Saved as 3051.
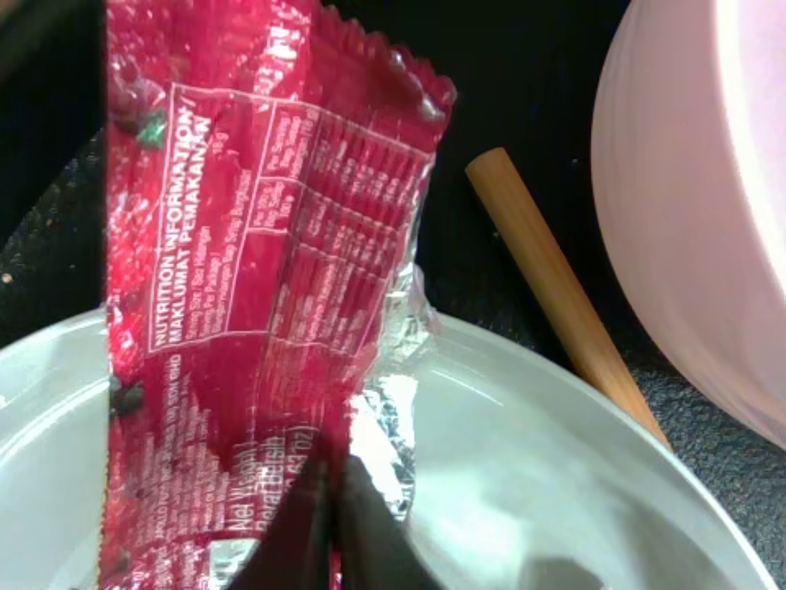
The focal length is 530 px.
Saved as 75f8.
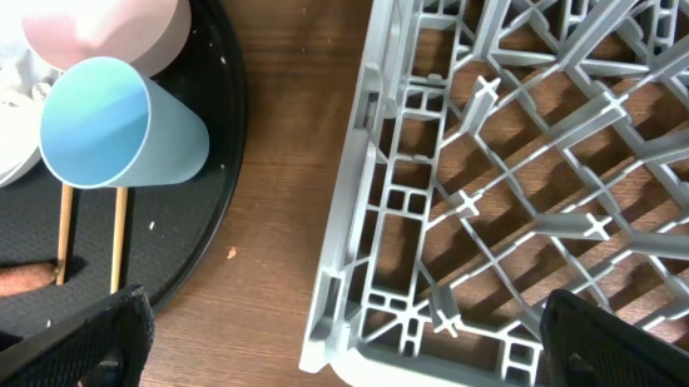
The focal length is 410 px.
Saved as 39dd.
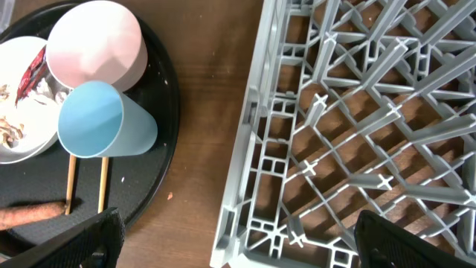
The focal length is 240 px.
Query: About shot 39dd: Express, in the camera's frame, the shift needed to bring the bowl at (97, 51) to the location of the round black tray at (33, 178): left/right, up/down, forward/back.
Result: left 86mm, then down 177mm, then back 4mm
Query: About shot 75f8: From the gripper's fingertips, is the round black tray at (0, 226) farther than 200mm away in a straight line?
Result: yes
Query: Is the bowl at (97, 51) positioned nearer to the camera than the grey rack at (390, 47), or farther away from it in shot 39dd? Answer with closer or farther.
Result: farther
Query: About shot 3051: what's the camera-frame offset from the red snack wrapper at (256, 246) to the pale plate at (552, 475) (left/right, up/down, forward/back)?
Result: right 53mm, then down 42mm, then forward 28mm
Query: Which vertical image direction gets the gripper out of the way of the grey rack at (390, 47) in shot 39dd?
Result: down
